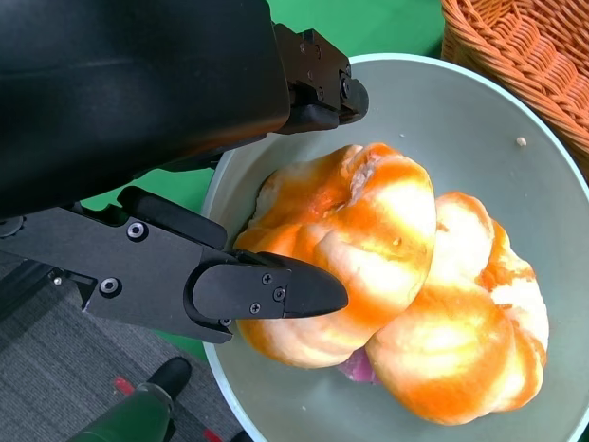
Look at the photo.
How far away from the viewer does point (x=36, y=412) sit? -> Seen from the camera, point (x=36, y=412) lies at a depth of 679 millimeters.
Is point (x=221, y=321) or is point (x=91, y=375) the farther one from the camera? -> Of point (x=221, y=321) and point (x=91, y=375), the one farther from the camera is point (x=91, y=375).
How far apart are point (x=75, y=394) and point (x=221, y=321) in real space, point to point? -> From point (x=75, y=394) to point (x=221, y=321) it is 767 millimeters.
